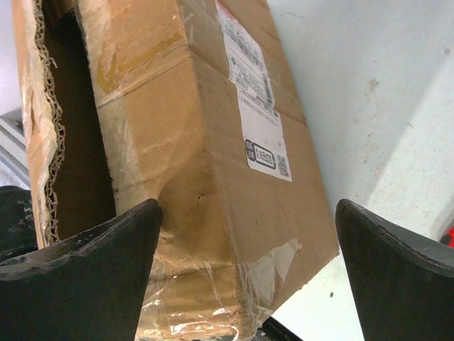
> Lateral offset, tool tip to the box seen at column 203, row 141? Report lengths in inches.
left: 0.8
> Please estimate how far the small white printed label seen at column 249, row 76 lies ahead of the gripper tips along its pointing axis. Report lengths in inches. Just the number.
4.0
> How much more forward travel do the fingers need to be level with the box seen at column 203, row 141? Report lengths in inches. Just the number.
0.7
